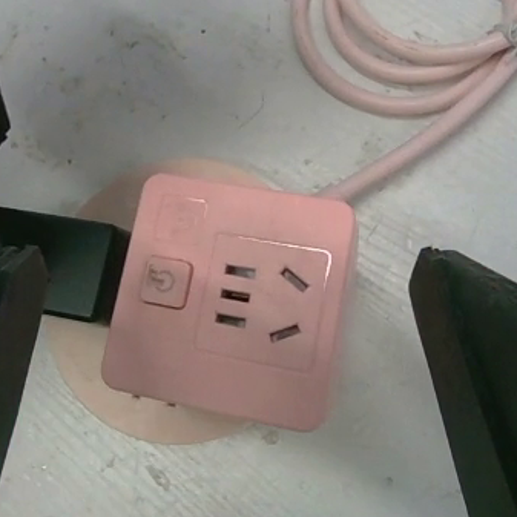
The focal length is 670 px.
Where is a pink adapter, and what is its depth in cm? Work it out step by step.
Location: (241, 256)
Endpoints: (211, 410), (255, 188)
Span in the image = sqrt((255 - 211)**2 + (410 - 188)**2) = 226 px
Real span ~ 5.7 cm
Depth = focal length * real span / span in the image = 670 * 5.7 / 226 = 16.9 cm
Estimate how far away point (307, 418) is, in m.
0.161
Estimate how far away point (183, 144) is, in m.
0.280
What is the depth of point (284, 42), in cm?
28.4
